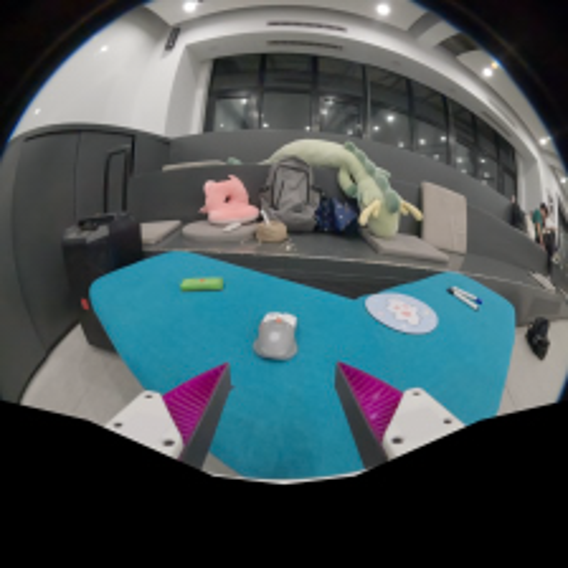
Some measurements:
Query: Checking: how far is point x=368, y=254 from my camera right now? No need to be exact. Use a full sentence.
Result: Along the camera's viewing axis, point x=368, y=254 is 37 inches out.
Query: Distance of point x=163, y=280 from the lens? No need to be exact. Use a full sentence.
Result: The distance between the camera and point x=163, y=280 comes out to 23 inches.
Query: Calculate the distance from point x=107, y=330 to point x=196, y=320. No need to be exact. Use a full sentence.
Result: From point x=107, y=330 to point x=196, y=320 it is 9 inches.
Query: between point x=330, y=439 and point x=107, y=330 which is further from camera
Use a full sentence.
Result: Comparing how far point x=330, y=439 and point x=107, y=330 are from the camera, the farther is point x=107, y=330.
